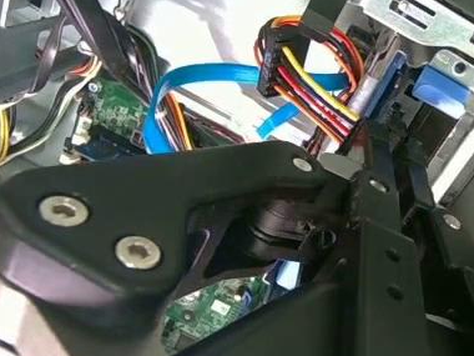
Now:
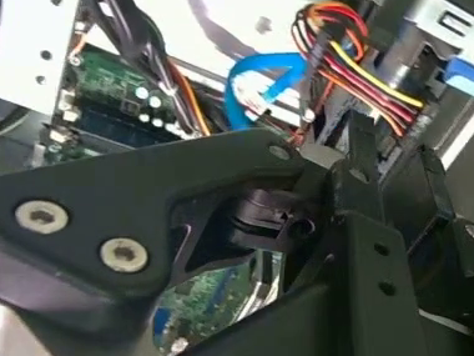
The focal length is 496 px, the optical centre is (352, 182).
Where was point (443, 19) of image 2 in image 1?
[397, 4]
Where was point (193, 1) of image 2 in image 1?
[215, 37]
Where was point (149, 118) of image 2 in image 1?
hidden
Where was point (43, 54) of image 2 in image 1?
out of view
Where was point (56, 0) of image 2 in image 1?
out of view
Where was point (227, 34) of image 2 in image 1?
hidden
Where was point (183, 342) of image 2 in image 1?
out of view
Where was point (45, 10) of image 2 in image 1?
out of view
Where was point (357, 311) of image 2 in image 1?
on the gripper
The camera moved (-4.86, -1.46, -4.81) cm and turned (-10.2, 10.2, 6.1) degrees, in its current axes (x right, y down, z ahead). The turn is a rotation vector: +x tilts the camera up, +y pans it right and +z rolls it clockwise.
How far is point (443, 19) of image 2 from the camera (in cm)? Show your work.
Match in image 1: (397, 4)
Lens distortion: small
With the camera's turn undone = (397, 4) rotated by (10.2, -10.2, -6.1) degrees = (282, -104)
Disparity in x = 282 - 443 = -161 px
Pixels from centre = 282 - 352 = -70 px
Depth = (focal length * move right - pixels from centre * move ahead) / disparity = (496 * (-4.86) - (-70) * (-4.81)) / (-161) = (-2410.56 - 336.7) / (-161) = -2747.26 / (-161) = 17.1 cm
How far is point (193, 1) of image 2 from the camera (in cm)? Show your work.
Match in image 1: (215, 37)
Lens distortion: small
With the camera's turn undone = (215, 37) rotated by (10.2, -10.2, -6.1) degrees = (77, -57)
Disparity in x = 77 - 193 = -116 px
Pixels from centre = 77 - 352 = -275 px
Depth = (focal length * move right - pixels from centre * move ahead) / disparity = (496 * (-4.86) - (-275) * (-4.81)) / (-116) = (-2410.56 - 1322.75) / (-116) = -3733.31 / (-116) = 32.2 cm
